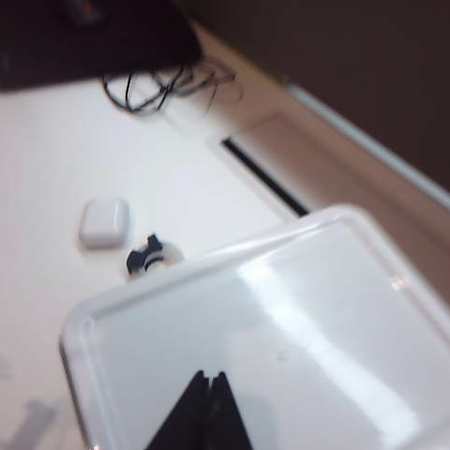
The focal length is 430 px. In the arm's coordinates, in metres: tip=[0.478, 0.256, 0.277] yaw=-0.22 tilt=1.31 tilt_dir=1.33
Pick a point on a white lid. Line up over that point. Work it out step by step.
White lid: at (322, 320)
Spot straight below the gripper: below the picture
Gap right in the picture ≈ 0.048 m
Gap up in the picture ≈ 0.067 m
Picture right, in the arm's axes = (cos(yaw), sin(yaw)) = (cos(-0.22), sin(-0.22)) = (0.976, -0.218)
Picture up, in the arm's axes = (-sin(yaw), cos(yaw)) = (0.218, 0.976)
Move = gap right * picture right + gap up * picture up = 0.048 * (0.976, -0.218) + 0.067 * (0.218, 0.976) = (0.061, 0.055) m
New position = tip + move = (0.478, 0.256) + (0.061, 0.055) = (0.539, 0.311) m
Distance to move = sqrt(0.061^2 + 0.055^2) = 0.082 m
Lined up to begin with (within 0.02 m)? 0.082 >= 0.02, so no
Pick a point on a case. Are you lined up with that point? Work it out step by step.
Case: at (101, 222)
Spot straight below the gripper: below the picture
Gap right in the picture ≈ -0.122 m
Gap up in the picture ≈ 0.240 m
Picture right, in the arm's axes = (cos(yaw), sin(yaw)) = (cos(-0.22), sin(-0.22)) = (0.976, -0.218)
Picture up, in the arm's axes = (-sin(yaw), cos(yaw)) = (0.218, 0.976)
Move = gap right * picture right + gap up * picture up = -0.122 * (0.976, -0.218) + 0.240 * (0.218, 0.976) = (-0.067, 0.261) m
New position = tip + move = (0.478, 0.256) + (-0.067, 0.261) = (0.411, 0.517) m
Distance to move = sqrt((-0.067)^2 + 0.261^2) = 0.269 m
Lined up (within 0.02 m)? 0.269 >= 0.02, so no
